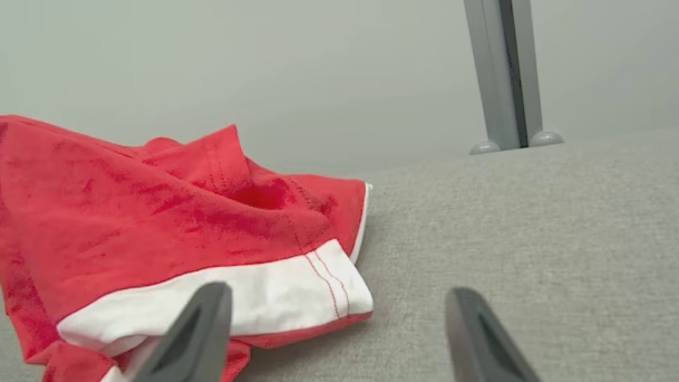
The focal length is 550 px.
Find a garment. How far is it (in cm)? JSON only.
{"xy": [120, 225], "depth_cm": 23.1}
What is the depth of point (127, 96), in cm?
77.5
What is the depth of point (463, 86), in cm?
62.9
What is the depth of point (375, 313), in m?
0.256
